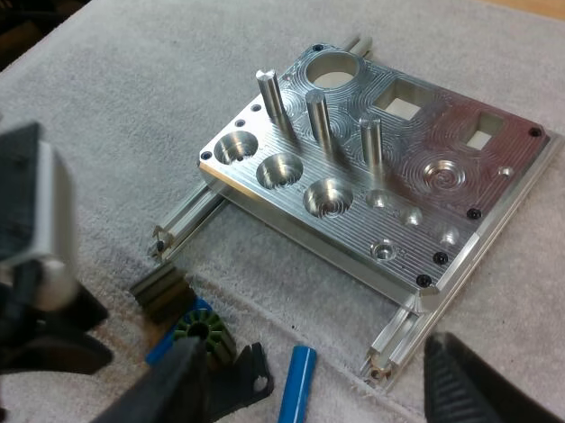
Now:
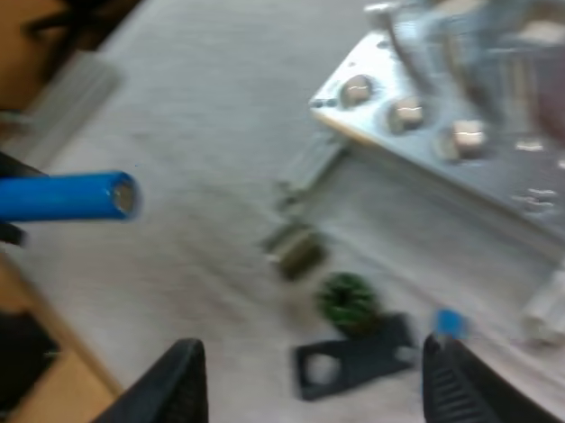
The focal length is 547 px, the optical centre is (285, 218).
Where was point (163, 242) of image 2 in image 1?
hidden
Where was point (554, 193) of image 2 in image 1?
[398, 243]
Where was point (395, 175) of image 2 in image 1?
[262, 223]
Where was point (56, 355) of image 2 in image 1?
out of view
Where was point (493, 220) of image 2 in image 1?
[345, 264]
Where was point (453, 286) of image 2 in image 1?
[311, 325]
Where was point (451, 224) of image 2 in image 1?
[311, 269]
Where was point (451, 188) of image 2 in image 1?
[310, 235]
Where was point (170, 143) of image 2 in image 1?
hidden
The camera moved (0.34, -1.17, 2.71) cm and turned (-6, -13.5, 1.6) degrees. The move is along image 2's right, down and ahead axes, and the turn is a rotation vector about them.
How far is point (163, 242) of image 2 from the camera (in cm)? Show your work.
Match in image 1: hidden, so can't triangulate
Estimated depth: about 52.3 cm
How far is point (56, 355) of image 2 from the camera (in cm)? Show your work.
Match in image 1: out of view, so can't triangulate
Estimated depth: about 51.0 cm
